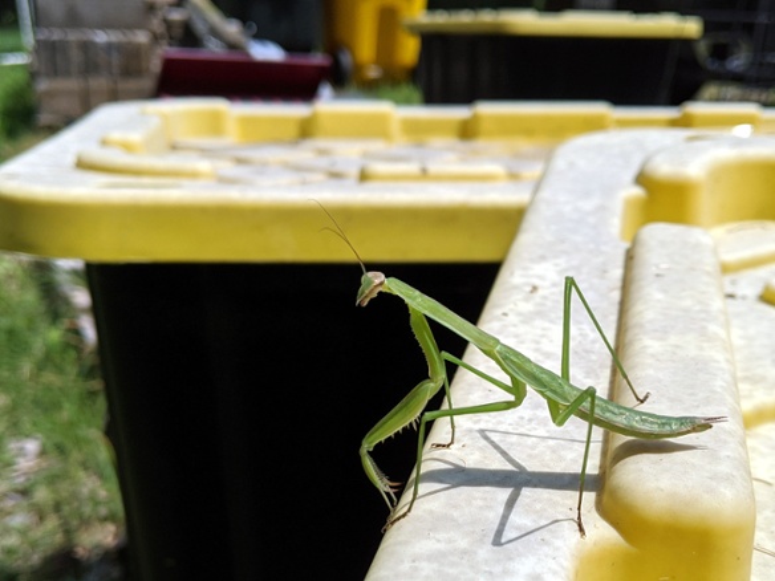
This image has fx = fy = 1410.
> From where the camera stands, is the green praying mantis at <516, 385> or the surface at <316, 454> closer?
the green praying mantis at <516, 385>
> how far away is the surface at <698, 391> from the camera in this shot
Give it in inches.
approximately 11.1 in
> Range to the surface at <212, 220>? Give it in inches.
approximately 14.5 in
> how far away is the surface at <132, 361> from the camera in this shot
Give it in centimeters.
approximately 37.8 cm
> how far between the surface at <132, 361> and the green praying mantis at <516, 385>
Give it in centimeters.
approximately 13.2 cm
